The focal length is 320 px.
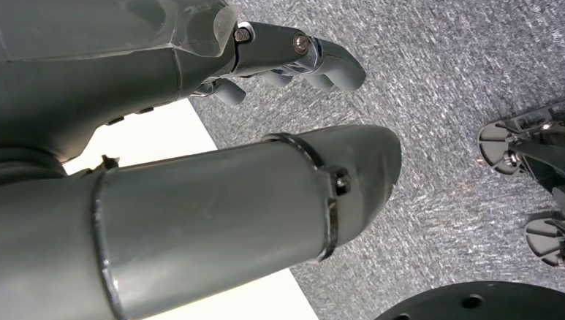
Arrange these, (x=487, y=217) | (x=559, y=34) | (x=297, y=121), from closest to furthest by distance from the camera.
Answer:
(x=559, y=34), (x=487, y=217), (x=297, y=121)

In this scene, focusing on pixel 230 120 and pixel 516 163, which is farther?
pixel 230 120

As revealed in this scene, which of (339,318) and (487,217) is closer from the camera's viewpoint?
(487,217)

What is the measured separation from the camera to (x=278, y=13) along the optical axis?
71.1 cm

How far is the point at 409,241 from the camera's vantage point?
0.72 metres

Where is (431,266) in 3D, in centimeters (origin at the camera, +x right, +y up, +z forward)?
(33.9, -24.2, 71.2)

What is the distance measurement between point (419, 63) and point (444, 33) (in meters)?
0.06

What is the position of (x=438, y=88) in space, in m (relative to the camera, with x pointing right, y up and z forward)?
(0.273, 0.124, 0.551)

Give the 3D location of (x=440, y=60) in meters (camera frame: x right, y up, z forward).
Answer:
(0.266, 0.168, 0.532)

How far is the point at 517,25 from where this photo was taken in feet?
1.47

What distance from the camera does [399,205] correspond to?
0.70 m

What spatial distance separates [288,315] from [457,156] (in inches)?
32.67

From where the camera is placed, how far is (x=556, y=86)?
1.462 ft

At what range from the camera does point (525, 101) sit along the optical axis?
1.561ft

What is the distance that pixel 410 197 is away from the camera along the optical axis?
2.217ft

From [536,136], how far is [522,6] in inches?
7.16

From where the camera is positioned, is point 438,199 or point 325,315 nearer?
point 438,199

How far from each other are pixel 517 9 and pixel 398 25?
0.557 feet

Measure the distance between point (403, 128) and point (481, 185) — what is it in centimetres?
17.1

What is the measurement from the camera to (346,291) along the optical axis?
0.96 meters

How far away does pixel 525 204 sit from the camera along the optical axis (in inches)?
20.89

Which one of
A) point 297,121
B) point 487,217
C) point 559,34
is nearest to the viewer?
point 559,34

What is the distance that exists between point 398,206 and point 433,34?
36.2 centimetres
